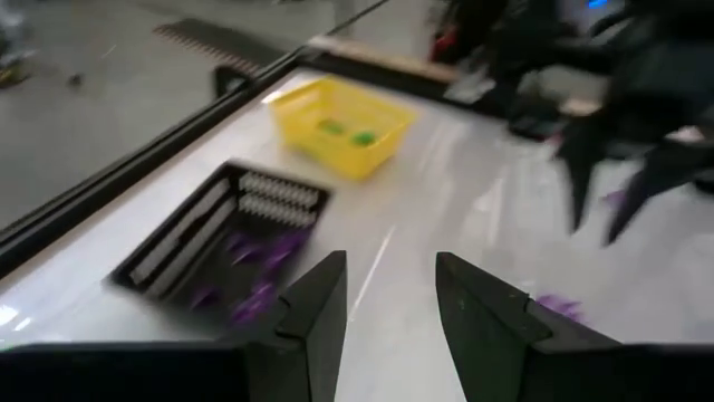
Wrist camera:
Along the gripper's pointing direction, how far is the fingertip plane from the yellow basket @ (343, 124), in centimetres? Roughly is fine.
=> 42 centimetres
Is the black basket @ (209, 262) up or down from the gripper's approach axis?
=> Down
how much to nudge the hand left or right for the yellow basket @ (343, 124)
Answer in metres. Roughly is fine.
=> Left: 0.04 metres
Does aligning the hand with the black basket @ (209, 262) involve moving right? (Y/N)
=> N
